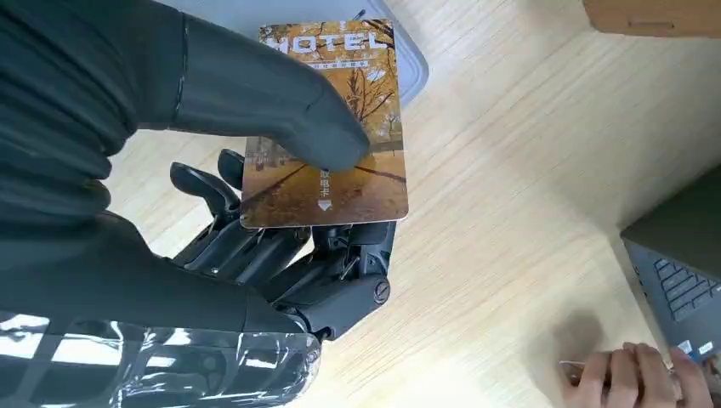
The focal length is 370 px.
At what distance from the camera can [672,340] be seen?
359mm

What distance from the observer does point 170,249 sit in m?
0.238

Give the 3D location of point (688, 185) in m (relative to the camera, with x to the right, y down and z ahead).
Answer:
(0.249, -0.016, 0.278)

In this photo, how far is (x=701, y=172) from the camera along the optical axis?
277 millimetres

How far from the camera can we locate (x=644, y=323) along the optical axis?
1.171 feet

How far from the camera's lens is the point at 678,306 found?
0.334m

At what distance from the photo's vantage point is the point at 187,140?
213mm

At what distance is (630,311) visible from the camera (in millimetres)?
343

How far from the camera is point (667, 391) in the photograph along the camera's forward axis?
0.904ft

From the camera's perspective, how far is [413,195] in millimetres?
236
